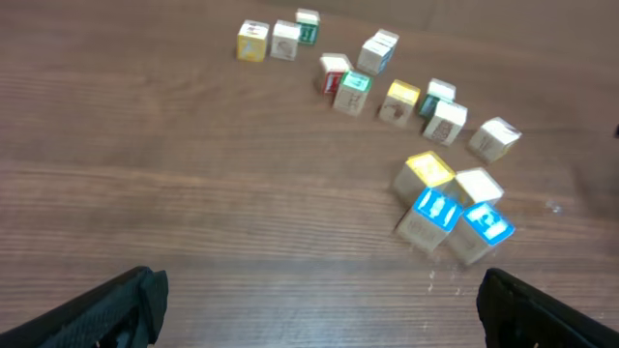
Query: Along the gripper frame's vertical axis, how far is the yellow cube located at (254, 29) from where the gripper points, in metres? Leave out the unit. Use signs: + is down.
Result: -0.065
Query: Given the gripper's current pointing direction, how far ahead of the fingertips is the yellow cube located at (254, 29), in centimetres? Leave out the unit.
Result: 32.4
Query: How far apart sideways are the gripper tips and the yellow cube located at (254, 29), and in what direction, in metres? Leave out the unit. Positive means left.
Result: 0.065
